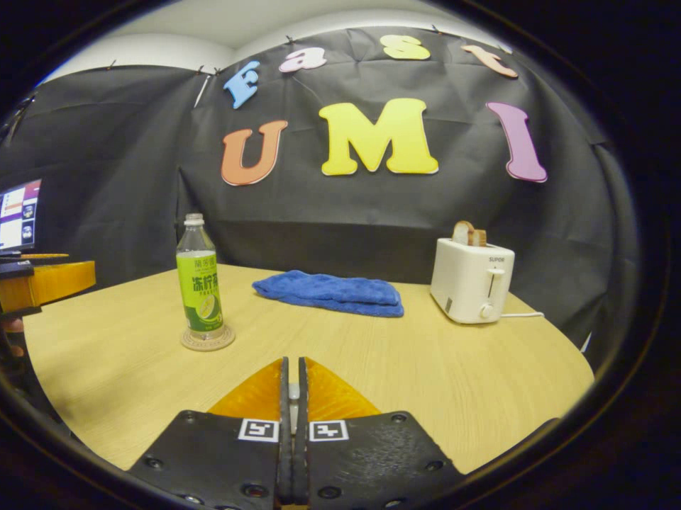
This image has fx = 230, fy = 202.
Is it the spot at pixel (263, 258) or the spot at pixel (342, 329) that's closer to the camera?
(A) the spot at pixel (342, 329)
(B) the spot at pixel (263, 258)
(A) the spot at pixel (342, 329)

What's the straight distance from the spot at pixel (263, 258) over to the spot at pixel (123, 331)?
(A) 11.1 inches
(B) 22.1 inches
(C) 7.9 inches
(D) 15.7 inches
(B) 22.1 inches

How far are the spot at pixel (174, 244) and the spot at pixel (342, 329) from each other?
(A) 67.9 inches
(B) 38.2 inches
(B) 38.2 inches

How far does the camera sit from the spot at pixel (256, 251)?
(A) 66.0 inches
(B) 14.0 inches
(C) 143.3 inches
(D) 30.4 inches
(D) 30.4 inches

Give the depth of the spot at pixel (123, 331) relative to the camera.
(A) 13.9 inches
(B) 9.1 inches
(B) 9.1 inches

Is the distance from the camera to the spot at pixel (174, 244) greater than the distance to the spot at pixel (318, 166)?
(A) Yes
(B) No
(A) Yes

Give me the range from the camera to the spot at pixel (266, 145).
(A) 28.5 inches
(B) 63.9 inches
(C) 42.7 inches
(A) 28.5 inches

